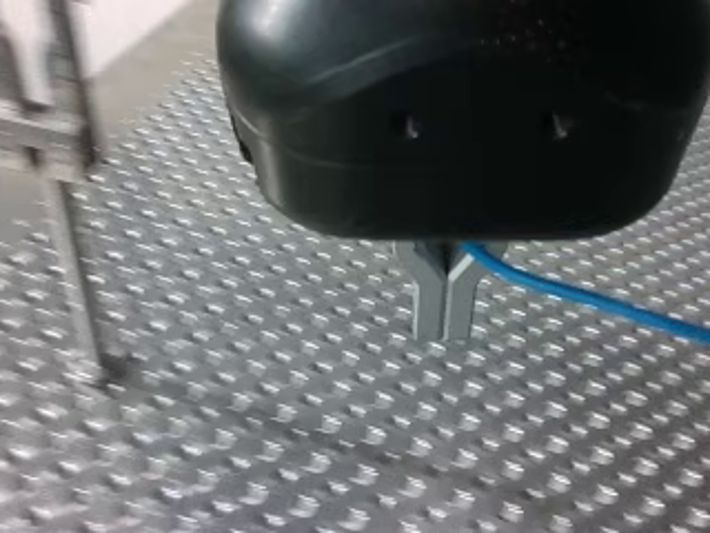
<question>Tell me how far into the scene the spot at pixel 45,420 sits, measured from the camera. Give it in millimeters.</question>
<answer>287 millimeters</answer>
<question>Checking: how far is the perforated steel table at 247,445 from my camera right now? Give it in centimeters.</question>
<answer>29 centimeters</answer>
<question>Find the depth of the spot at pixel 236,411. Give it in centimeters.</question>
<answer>30 centimeters</answer>
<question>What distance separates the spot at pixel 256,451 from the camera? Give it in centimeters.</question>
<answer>29 centimeters</answer>
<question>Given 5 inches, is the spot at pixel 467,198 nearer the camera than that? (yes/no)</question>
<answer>yes</answer>
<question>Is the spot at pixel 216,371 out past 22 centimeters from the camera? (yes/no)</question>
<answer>yes</answer>
